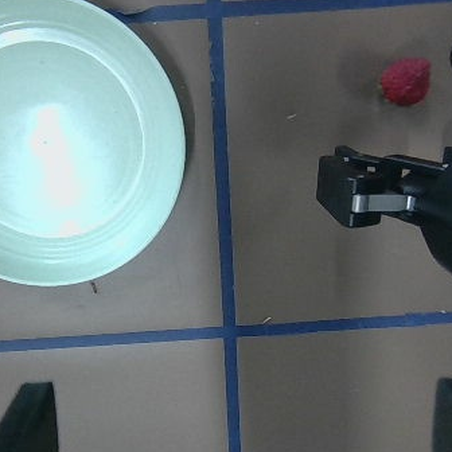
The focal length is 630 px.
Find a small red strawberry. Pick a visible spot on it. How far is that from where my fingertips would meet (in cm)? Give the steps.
Where the fingertips would meet: pixel (244, 392), depth ≈ 15.9 cm
Small red strawberry: pixel (405, 81), depth ≈ 41.0 cm
Ahead = object depth - fingertip depth = 41.0 - 15.9 = 25.1 cm
Right of the fingertips ≈ 12.3 cm
Down from the fingertips ≈ -14.2 cm
Straight-line distance = √(ahead² + right² + down²) = √(25.1² + 12.3² + (-14.2)²) = 31.4 cm
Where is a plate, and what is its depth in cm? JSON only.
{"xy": [36, 133], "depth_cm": 43.5}
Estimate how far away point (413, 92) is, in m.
0.415
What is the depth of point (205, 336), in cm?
49.2
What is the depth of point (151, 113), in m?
0.426
